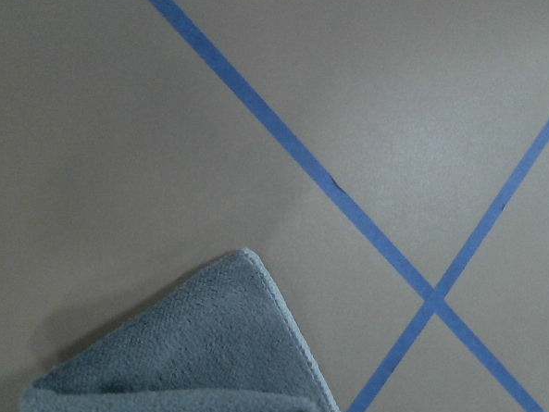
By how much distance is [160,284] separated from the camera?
0.712 feet

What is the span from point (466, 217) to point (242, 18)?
0.612 feet

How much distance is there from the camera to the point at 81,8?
0.700ft

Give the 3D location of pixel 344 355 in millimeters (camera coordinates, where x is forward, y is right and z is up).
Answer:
(246, 41, -86)

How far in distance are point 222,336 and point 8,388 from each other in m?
0.098

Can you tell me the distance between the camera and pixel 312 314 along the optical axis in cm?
24.1

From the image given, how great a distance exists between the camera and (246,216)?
233 millimetres

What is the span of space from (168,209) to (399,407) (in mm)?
179

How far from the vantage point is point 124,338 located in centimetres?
20.4

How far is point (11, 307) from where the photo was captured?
0.642ft

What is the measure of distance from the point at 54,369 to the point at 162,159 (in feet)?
0.361

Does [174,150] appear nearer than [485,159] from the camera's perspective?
Yes

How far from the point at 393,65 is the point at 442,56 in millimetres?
40

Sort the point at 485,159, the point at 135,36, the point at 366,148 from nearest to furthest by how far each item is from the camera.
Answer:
the point at 135,36, the point at 366,148, the point at 485,159

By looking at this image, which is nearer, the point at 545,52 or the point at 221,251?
the point at 221,251

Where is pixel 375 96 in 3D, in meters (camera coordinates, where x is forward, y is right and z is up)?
(0.264, 0.062, 0.067)

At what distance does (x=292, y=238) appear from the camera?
0.241m

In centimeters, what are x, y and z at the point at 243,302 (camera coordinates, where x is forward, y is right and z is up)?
(22.1, -1.6, -5.0)

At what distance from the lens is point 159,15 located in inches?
8.87

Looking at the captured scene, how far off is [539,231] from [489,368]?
4.04 inches

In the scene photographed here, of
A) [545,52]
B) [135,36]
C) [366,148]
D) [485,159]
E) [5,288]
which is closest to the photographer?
[5,288]

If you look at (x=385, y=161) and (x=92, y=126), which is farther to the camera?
(x=385, y=161)

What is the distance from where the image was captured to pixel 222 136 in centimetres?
23.2
